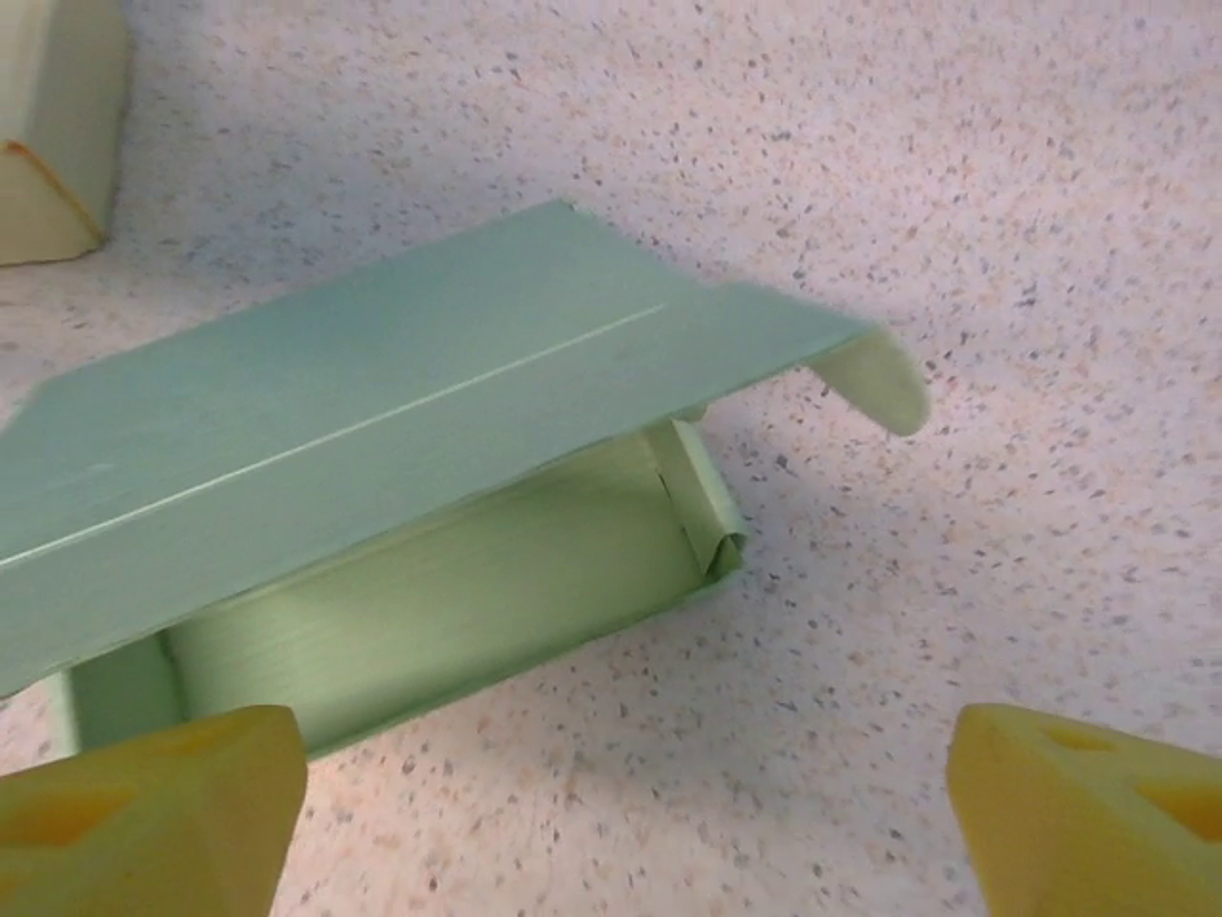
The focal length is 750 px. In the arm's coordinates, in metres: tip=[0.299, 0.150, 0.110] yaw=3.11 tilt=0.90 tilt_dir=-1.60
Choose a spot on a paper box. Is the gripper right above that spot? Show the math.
Paper box: pixel (461, 539)
Where the gripper would land: (623, 782)
Offset right in the image ≈ -0.045 m
Offset up in the image ≈ 0.063 m
Image right, in the arm's axes = (cos(yaw), sin(yaw)) = (cos(3.11), sin(3.11)) = (-1.000, 0.032)
Image up, in the arm's axes = (-sin(yaw), cos(yaw)) = (-0.032, -1.000)
Move = offset right × image right + offset up × image up = -0.045 × (-1.000, 0.032) + 0.063 × (-0.032, -1.000) = (0.043, -0.064) m
Target = tip + move = (0.299, 0.150) + (0.043, -0.064) = (0.342, 0.086) m
Length of the move = √(0.043² + (-0.064)²) = 0.077 m
Lined up (within 0.02 m)? 0.077 ≥ 0.02, so no
